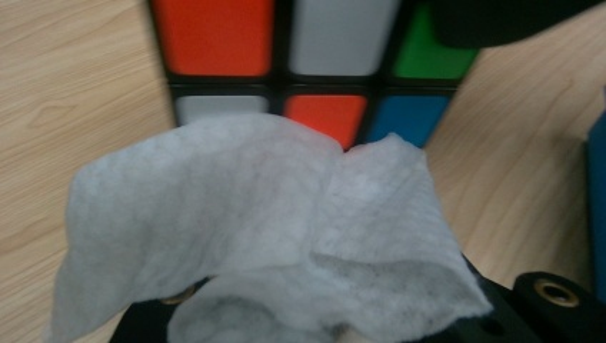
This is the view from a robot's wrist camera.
Question: Tell me whether the spot at <455, 297> is closer to the camera than the spot at <516, 167>. Return a boolean.
Answer: True

Question: Tell me whether the spot at <595, 133> is closer to the camera than the spot at <483, 247>. Return a boolean.
Answer: False

Question: The spot at <56, 222> is how far from the camera in cm? Write numbers in words.
Answer: Twelve centimetres

Question: depth of the spot at <470, 226>
Give it in cm. Write numbers in words.
Answer: Fourteen centimetres

Question: What's the z-distance of the spot at <560, 230> from the camera in cm? Write numbers in words.
Answer: Fourteen centimetres

Question: What's the straight distance from the spot at <455, 297> over to the spot at <595, 133> in cm? Write numbers in words.
Answer: Sixteen centimetres

